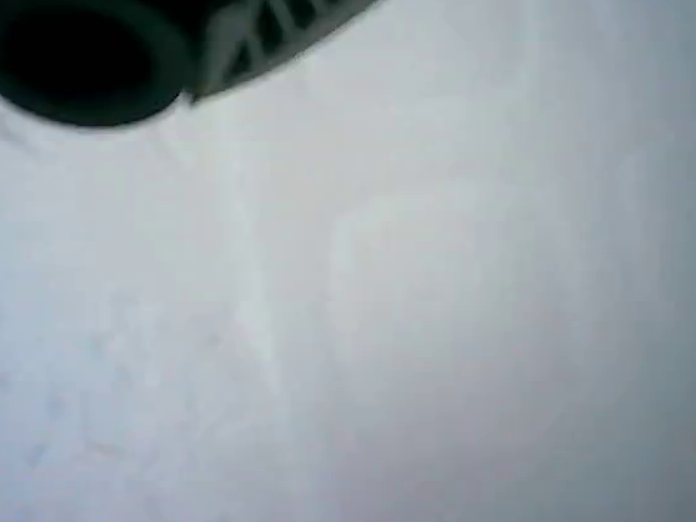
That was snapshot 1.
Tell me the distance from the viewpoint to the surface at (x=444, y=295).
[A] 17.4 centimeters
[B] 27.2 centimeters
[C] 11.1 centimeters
[B]
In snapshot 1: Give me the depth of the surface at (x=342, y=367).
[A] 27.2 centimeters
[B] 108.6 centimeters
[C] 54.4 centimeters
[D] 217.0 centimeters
[A]
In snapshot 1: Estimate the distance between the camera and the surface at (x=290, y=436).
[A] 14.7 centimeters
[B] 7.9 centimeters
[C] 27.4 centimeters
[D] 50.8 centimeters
[C]
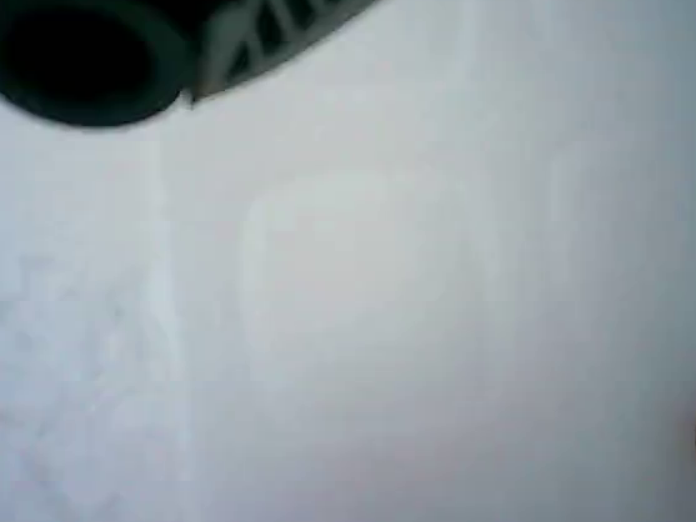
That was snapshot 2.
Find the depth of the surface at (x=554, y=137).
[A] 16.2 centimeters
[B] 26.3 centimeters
[B]
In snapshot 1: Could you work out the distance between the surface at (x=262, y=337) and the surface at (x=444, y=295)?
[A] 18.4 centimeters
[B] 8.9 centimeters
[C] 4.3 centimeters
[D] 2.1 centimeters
[B]
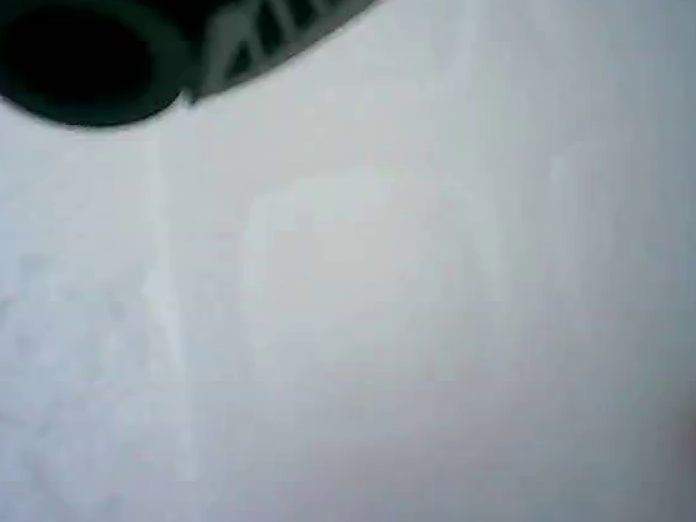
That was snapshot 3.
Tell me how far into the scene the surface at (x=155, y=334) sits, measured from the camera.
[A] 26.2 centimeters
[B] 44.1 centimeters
[A]
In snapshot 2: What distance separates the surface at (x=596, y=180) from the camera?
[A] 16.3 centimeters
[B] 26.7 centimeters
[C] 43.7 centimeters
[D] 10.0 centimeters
[B]
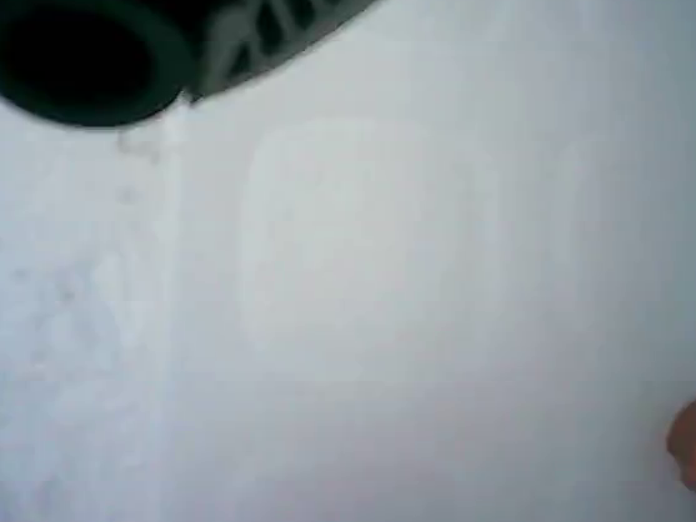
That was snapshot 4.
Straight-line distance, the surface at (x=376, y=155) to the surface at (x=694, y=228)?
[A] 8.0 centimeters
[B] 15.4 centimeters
[B]
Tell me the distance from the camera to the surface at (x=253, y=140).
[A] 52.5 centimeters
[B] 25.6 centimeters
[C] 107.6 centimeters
[B]
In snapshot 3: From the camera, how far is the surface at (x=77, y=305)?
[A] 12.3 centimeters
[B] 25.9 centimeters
[B]
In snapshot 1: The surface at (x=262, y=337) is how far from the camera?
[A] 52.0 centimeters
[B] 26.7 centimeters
[B]
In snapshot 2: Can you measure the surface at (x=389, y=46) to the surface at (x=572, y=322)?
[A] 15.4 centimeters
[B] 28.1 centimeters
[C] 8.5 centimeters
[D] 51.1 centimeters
[A]
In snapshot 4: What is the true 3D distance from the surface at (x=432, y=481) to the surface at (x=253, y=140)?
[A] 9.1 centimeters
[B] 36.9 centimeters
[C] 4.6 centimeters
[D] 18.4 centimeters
[D]
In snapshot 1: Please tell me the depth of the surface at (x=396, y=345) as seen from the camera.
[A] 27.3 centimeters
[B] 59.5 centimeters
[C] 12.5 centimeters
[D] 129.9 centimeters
[A]
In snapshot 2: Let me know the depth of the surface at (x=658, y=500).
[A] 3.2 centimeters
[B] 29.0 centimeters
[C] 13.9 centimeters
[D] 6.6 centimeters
[B]
